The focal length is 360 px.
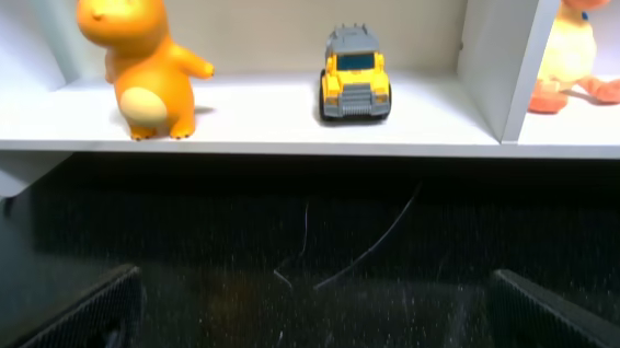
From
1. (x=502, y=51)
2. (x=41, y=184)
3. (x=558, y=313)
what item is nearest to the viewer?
(x=558, y=313)

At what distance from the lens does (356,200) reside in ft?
1.277

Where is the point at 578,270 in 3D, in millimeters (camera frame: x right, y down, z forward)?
(217, 79, 294)

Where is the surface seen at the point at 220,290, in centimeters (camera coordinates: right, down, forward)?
(-7.4, 9.7, 29.0)

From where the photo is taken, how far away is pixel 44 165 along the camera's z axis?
46.7 centimetres

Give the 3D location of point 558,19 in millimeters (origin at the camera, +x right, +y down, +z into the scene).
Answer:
(214, -134, 319)

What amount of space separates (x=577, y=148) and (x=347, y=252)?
200 mm

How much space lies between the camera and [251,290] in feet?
0.950

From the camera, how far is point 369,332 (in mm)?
253

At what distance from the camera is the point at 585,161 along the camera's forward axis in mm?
432

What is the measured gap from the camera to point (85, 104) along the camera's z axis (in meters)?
0.416

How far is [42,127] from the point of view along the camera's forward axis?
14.38 inches

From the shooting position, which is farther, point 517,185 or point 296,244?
point 517,185

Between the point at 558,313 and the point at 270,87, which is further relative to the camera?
the point at 270,87

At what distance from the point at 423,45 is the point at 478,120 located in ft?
0.507

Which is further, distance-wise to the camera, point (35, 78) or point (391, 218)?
point (35, 78)

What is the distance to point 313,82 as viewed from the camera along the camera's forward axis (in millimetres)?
424

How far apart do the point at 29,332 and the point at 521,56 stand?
1.008ft

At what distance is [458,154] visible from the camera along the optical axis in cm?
29.7

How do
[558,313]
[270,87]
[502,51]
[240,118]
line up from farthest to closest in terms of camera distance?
[270,87]
[240,118]
[502,51]
[558,313]

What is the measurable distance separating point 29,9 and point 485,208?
580 mm

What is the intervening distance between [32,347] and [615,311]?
1.123 ft

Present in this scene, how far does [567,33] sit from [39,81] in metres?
0.590
